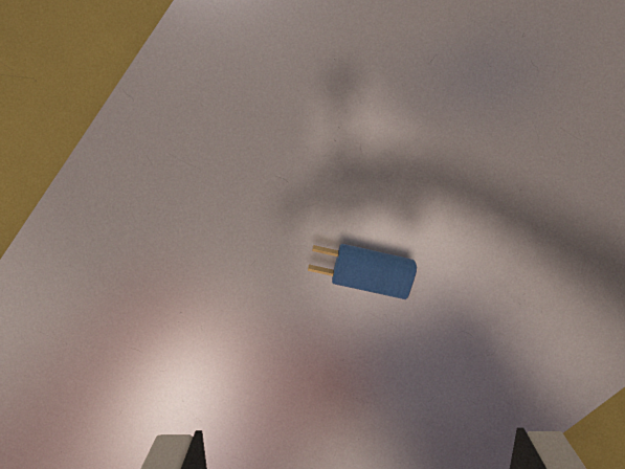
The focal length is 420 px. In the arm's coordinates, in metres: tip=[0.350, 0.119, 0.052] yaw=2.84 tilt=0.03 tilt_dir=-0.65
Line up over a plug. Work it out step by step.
Plug: pixel (370, 270)
Spot straight below the gripper: (351, 288)
Error right in the image ≈ 0.010 m
Error up in the image ≈ 0.014 m
Image right, in the arm's axes = (cos(yaw), sin(yaw)) = (cos(2.84), sin(2.84)) = (-0.955, 0.297)
Image up, in the arm's axes = (-sin(yaw), cos(yaw)) = (-0.297, -0.955)
Move = error right × image right + error up × image up = 0.010 × (-0.955, 0.297) + 0.014 × (-0.297, -0.955) = (-0.014, -0.010) m
Goal = tip + move = (0.350, 0.119) + (-0.014, -0.010) = (0.336, 0.109) m
Distance to move = √((-0.014)² + (-0.010)²) = 0.017 m
Lined up before moving (within 0.02 m)? 0.017 < 0.02, so yes
